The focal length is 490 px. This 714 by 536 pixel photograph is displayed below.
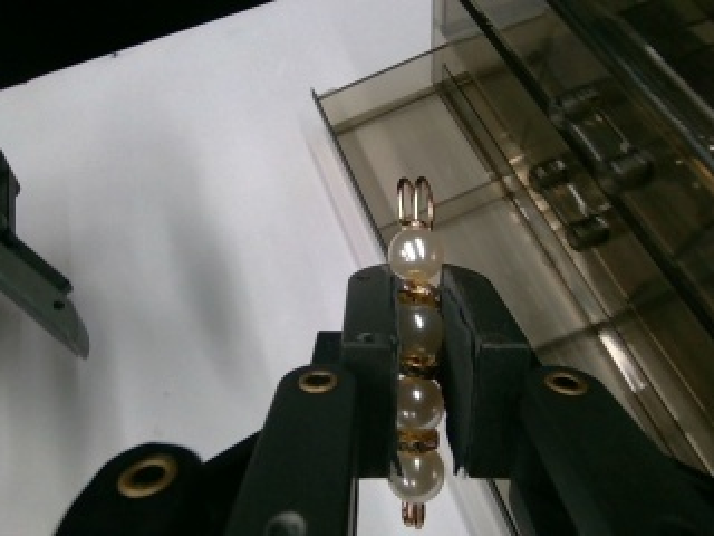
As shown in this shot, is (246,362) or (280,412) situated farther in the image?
(246,362)

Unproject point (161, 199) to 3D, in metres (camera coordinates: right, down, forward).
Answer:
(-0.103, -0.036, 0.258)

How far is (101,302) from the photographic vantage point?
0.237m

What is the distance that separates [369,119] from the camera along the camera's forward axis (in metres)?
0.258

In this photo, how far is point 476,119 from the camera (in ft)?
0.809

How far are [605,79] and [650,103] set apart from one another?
0.017 metres

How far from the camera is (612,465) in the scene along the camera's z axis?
5.4 cm

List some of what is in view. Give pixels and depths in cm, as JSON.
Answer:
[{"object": "pearl hair clip", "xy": [413, 369], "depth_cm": 8.8}]

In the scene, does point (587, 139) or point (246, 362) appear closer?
point (587, 139)

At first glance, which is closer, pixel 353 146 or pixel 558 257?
pixel 558 257

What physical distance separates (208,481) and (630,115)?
129 mm

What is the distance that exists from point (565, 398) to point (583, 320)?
0.492ft

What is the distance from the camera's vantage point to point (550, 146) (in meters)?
0.170

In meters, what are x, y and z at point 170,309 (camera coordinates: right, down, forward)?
(-0.088, 0.020, 0.231)

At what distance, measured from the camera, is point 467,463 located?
76 mm

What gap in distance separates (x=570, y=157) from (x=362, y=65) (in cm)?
16.1

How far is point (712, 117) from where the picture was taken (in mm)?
112

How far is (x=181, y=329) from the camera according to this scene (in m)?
0.226
